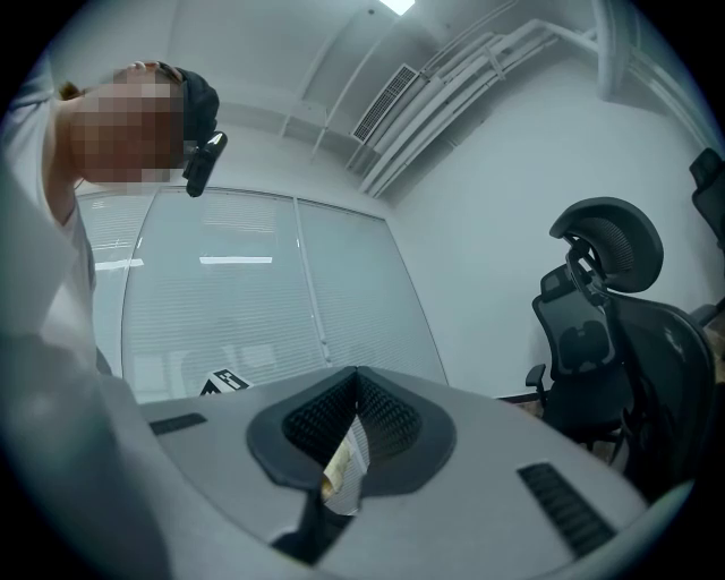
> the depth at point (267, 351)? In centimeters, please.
79.8
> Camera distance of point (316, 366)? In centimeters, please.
90.2
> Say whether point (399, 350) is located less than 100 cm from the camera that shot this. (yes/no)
No
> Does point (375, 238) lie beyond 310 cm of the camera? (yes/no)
No
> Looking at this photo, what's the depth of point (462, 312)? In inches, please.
58.3
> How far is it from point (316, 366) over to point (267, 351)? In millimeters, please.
279
